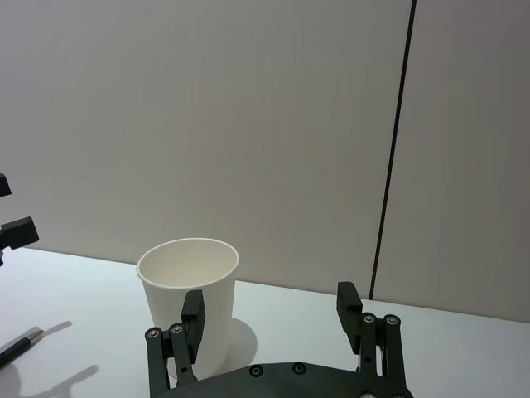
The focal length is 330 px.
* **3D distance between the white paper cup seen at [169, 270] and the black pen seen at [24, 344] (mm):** 169
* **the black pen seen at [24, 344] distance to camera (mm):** 327
